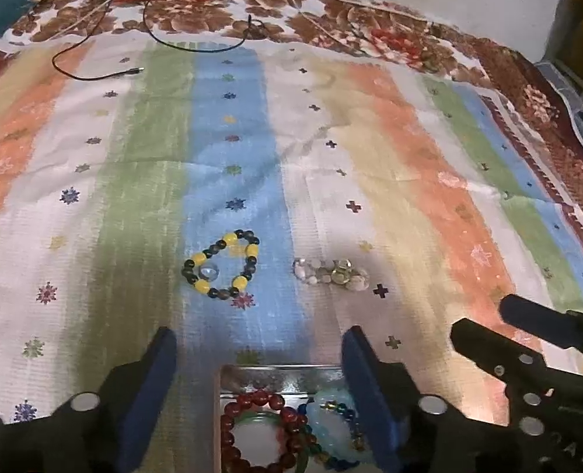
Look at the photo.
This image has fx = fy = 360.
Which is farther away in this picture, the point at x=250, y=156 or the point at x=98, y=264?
the point at x=250, y=156
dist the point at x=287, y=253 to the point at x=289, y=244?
0.5 in
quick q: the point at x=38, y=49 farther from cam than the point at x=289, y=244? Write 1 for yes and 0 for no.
1
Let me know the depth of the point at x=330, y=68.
26.6 in
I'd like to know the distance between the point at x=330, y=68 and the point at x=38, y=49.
24.4 in
